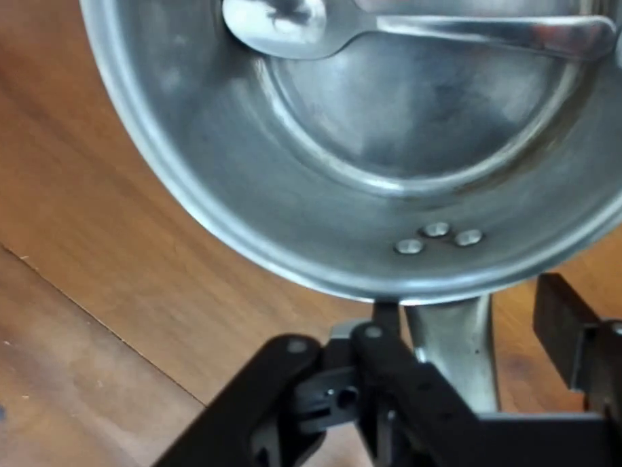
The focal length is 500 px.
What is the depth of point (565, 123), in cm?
18.9
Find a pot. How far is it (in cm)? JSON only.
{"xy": [408, 167], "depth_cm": 21.1}
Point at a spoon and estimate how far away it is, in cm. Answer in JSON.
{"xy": [299, 29], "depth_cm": 18.4}
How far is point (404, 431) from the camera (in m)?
0.094
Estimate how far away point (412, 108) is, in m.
0.203
